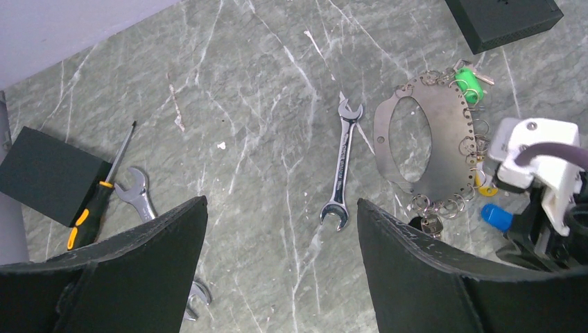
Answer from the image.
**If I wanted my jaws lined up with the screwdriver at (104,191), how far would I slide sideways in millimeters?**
left by 260

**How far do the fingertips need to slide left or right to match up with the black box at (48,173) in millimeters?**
left by 346

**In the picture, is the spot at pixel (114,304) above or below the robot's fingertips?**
below

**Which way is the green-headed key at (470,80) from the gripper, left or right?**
right

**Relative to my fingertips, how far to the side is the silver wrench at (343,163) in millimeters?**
right by 69

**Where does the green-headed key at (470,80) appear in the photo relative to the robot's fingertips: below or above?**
above

